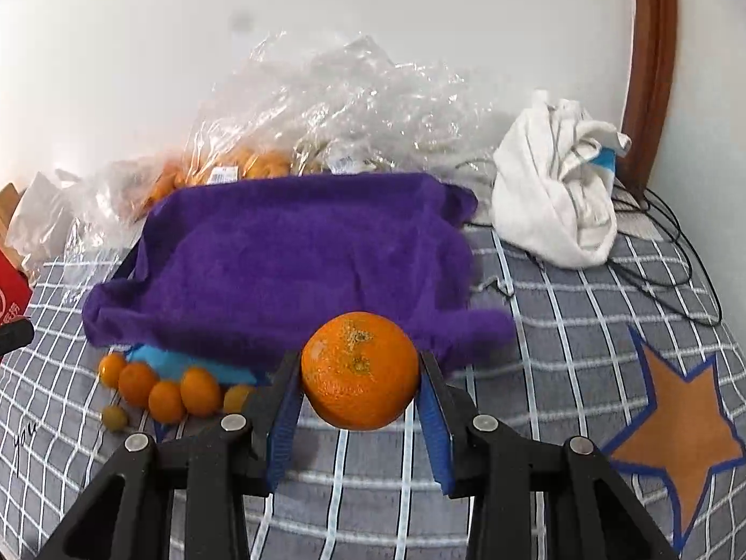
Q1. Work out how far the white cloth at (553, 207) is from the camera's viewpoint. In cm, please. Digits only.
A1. 23.7

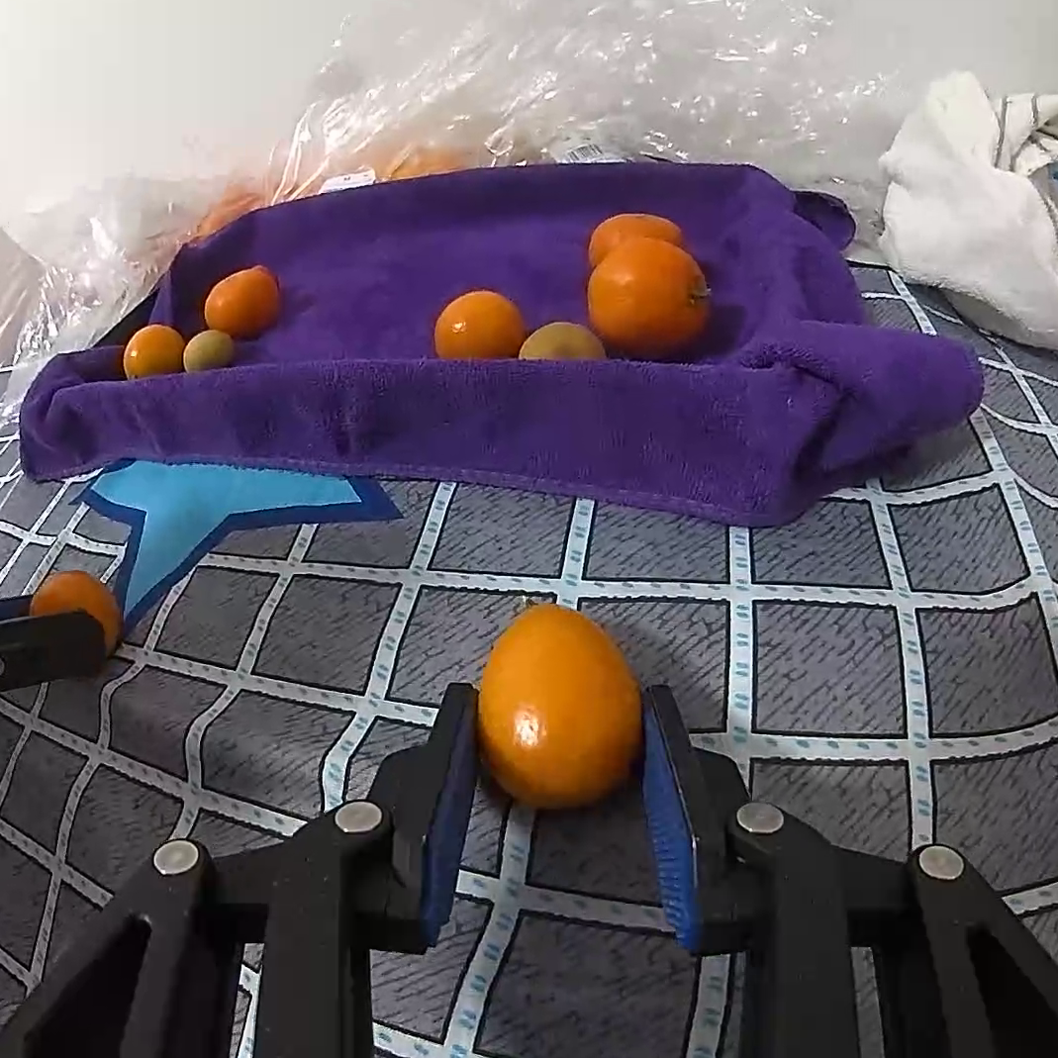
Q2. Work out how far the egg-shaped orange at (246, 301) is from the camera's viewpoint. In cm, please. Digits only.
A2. 25.1

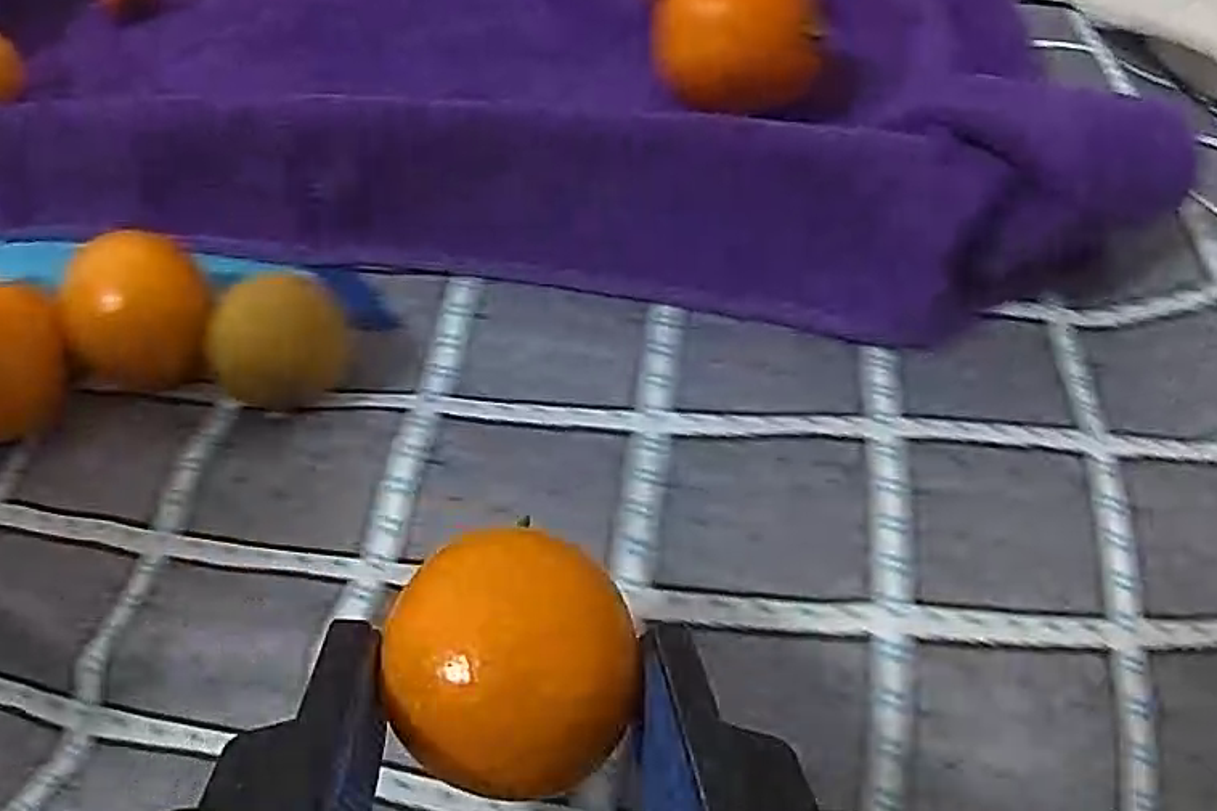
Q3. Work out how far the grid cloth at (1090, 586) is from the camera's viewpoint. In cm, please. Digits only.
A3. 14.3

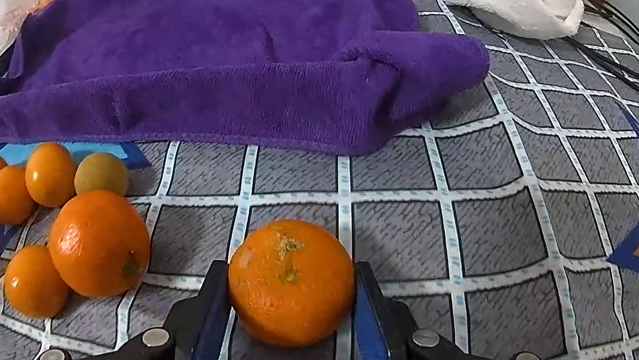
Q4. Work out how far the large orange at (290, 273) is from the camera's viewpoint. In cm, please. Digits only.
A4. 9.7

